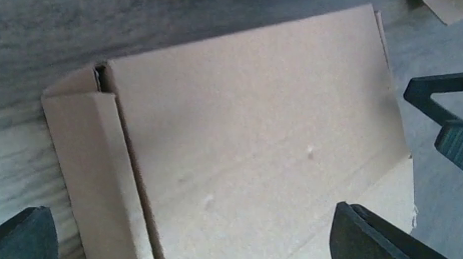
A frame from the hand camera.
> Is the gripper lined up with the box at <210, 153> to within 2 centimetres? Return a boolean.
True
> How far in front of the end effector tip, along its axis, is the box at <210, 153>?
Roughly 3.9 centimetres.
